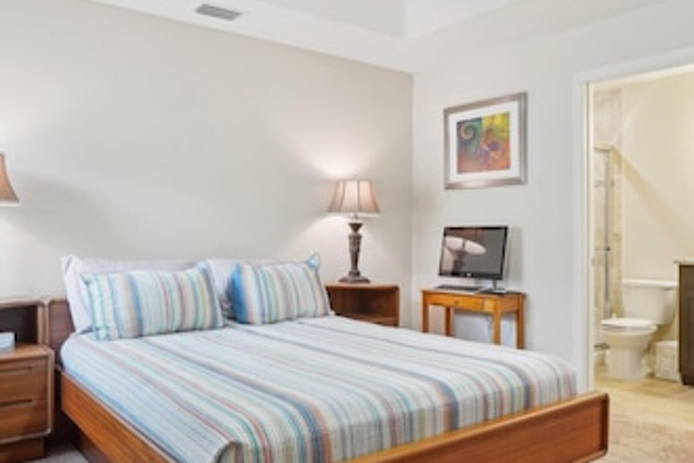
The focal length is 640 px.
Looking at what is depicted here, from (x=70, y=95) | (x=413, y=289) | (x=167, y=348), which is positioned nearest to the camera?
(x=167, y=348)

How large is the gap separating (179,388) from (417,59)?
3.35 meters

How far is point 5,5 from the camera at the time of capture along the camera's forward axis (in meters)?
3.43

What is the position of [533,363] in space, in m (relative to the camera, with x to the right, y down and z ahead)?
(0.72, 0.51, 2.45)

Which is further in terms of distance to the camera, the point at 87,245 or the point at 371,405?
the point at 87,245

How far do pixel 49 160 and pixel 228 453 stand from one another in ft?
8.20

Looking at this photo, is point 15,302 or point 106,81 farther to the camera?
point 106,81

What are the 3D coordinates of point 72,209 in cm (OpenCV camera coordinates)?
(-152, -12, 363)

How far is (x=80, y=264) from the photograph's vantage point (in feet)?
11.1

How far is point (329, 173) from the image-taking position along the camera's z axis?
468cm

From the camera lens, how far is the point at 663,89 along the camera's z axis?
5129 millimetres

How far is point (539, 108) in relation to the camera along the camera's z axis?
4.18m

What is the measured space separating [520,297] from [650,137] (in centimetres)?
207

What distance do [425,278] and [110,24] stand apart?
9.24 feet

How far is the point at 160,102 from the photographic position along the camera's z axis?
3.93 m

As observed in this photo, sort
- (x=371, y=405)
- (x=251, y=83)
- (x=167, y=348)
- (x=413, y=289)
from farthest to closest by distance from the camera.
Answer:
(x=413, y=289) → (x=251, y=83) → (x=167, y=348) → (x=371, y=405)

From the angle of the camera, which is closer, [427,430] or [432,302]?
[427,430]

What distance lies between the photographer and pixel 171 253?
156 inches

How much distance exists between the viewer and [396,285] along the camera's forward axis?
4.69 meters

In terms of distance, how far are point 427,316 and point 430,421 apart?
2727 millimetres

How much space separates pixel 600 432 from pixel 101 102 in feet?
10.1

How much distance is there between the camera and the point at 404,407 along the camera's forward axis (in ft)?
6.53

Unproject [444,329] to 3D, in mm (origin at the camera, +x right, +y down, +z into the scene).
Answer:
(733, 730, 4765)
